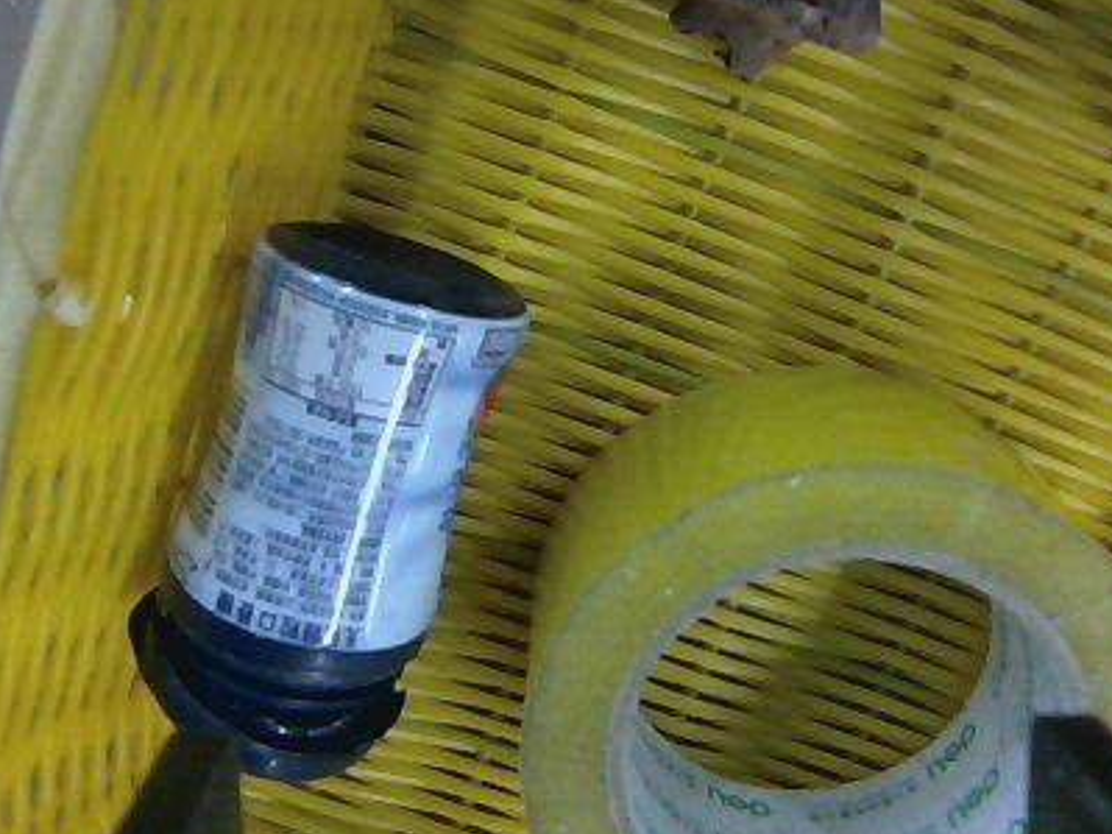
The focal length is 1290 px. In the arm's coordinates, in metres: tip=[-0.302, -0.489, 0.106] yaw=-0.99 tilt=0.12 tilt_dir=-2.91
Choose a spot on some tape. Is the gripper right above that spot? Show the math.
Tape: pixel (762, 475)
Where the gripper would land: (617, 570)
Error right in the image ≈ 0.023 m
Error up in the image ≈ 0.017 m
Image right, in the arm's axes = (cos(yaw), sin(yaw)) = (cos(-0.99), sin(-0.99)) = (0.549, -0.836)
Image up, in the arm's axes = (-sin(yaw), cos(yaw)) = (0.836, 0.549)
Move = error right · image right + error up · image up = 0.023 · (0.549, -0.836) + 0.017 · (0.836, 0.549) = (0.027, -0.010) m
New position = tip + move = (-0.302, -0.489) + (0.027, -0.010) = (-0.275, -0.499) m
Distance to move = √(0.027² + (-0.010)²) = 0.029 m
Lined up (within 0.02 m)? 0.029 ≥ 0.02, so no
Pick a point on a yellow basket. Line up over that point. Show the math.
Yellow basket: pixel (923, 210)
Where the gripper would land: (617, 570)
Error right in the image ≈ 0.060 m
Error up in the image ≈ 0.053 m
Image right, in the arm's axes = (cos(yaw), sin(yaw)) = (cos(-0.99), sin(-0.99)) = (0.549, -0.836)
Image up, in the arm's axes = (-sin(yaw), cos(yaw)) = (0.836, 0.549)
Move = error right · image right + error up · image up = 0.060 · (0.549, -0.836) + 0.053 · (0.836, 0.549) = (0.077, -0.021) m
New position = tip + move = (-0.302, -0.489) + (0.077, -0.021) = (-0.225, -0.510) m
Distance to move = √(0.077² + (-0.021)²) = 0.080 m
Lined up before moving (within 0.02 m)? 0.080 ≥ 0.02, so no
